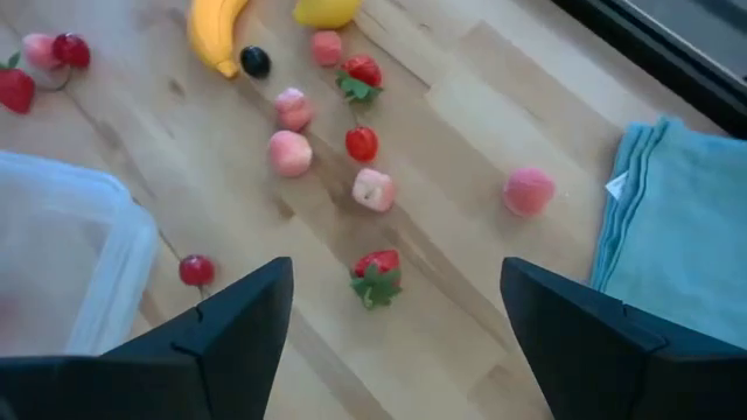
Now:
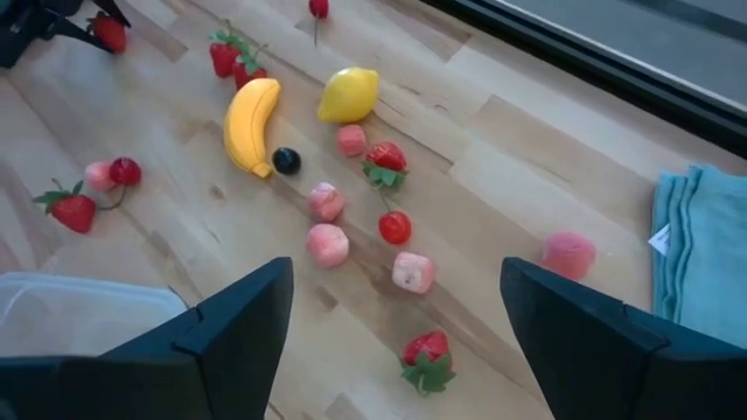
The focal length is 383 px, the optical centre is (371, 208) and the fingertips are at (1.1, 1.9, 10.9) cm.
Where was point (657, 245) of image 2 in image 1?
[613, 190]
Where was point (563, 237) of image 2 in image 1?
[526, 173]
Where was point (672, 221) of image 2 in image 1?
[631, 169]
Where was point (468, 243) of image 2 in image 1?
[433, 168]
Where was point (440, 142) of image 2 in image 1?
[420, 64]
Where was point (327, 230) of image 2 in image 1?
[291, 138]
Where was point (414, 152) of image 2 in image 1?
[392, 69]
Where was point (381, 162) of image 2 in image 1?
[355, 74]
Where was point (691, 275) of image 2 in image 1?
[637, 220]
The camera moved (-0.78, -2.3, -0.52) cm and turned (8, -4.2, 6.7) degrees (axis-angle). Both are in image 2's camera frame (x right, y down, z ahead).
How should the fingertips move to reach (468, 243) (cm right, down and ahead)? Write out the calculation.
Same point in image 1: (433, 168)
Lens distortion: small
Without the rotation = (433, 168) rotated by (-8, 4.2, -6.7) degrees = (460, 213)
Parallax in y = 213 - 243 = -30 px
Pixels from centre = 213 - 208 = 5 px
Depth = (focal length · move down - pixels from centre · move ahead) / parallax = (383 · (-2.3) - 5 · (-0.52)) / (-30) = (-880.9 - (-2.6)) / (-30) = -878.3 / (-30) = 29.3 cm
Right of the camera = (x - centre x) · depth / focal length = (468 - 371) · 29.3 / 383 = 7.4 cm
Down from the camera = (y - centre y) · depth / focal length = (243 - 208) · 29.3 / 383 = 2.7 cm
From the fingertips = (right, down, depth) - fingertips = (7.4, 2.7, 29.3) - (1.1, 1.9, 10.9) = (6.3, 0.8, 18.4) cm
Between the fingers? no
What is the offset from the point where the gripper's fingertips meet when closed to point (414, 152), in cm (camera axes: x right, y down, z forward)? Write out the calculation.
Same point in image 1: (392, 69)
Lens distortion: small
Without the rotation = (392, 69) rotated by (-8, 4.2, -6.7) degrees = (406, 123)
Parallax in y = 123 - 152 = -29 px
Pixels from centre = 123 - 208 = -85 px
Depth = (focal length · move down - pixels from centre · move ahead) / parallax = (383 · (-2.3) - (-85) · (-0.52)) / (-29) = (-880.9 - 44.2) / (-29) = -925.1 / (-29) = 31.9 cm
Right of the camera = (x - centre x) · depth / focal length = (414 - 371) · 31.9 / 383 = 3.6 cm
Down from the camera = (y - centre y) · depth / focal length = (152 - 208) · 31.9 / 383 = -4.7 cm
From the fingertips = (right, down, depth) - fingertips = (3.6, -4.7, 31.9) - (1.1, 1.9, 10.9) = (2.5, -6.6, 21.0) cm
Between the fingers? no
